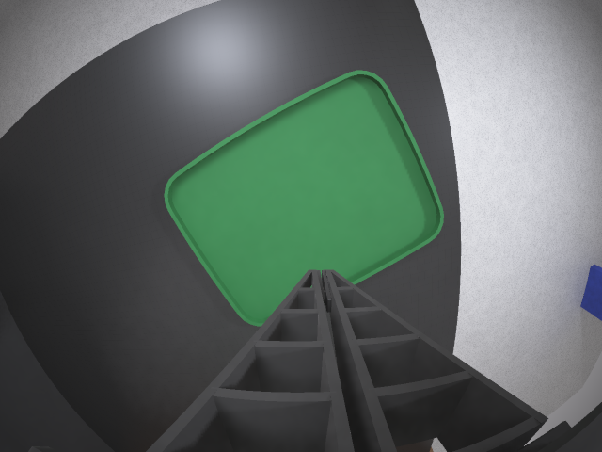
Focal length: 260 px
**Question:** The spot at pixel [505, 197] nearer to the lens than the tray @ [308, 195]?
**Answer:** No.

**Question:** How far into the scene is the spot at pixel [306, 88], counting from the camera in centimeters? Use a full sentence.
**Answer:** The range from the camera to the spot at pixel [306, 88] is 28.3 centimetres.

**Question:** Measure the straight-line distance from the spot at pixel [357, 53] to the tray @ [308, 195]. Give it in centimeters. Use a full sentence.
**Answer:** The distance of the spot at pixel [357, 53] from the tray @ [308, 195] is about 19.2 centimetres.

